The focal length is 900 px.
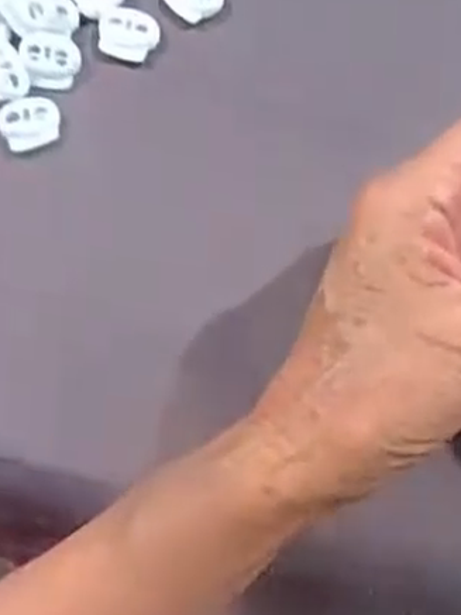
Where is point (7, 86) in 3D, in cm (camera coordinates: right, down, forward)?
(-8.0, -7.8, 35.8)

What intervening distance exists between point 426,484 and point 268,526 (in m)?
0.08

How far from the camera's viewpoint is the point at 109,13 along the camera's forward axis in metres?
0.36

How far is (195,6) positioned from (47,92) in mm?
64

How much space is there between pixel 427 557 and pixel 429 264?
11.5cm

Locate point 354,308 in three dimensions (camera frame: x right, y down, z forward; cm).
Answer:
(3.3, 0.0, 24.1)

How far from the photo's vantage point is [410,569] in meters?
0.31

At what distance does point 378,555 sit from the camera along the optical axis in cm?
30.7

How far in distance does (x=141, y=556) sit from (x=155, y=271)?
0.48 m

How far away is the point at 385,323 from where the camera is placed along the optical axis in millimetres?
236

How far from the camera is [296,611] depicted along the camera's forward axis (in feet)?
1.08

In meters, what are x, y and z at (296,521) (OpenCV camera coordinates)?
(0.018, 0.059, 0.243)

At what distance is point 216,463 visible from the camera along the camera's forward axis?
242 millimetres

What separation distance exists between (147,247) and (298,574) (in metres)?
0.43

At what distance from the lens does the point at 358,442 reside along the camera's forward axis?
230 mm

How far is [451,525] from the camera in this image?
11.67 inches

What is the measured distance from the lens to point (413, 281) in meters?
0.24
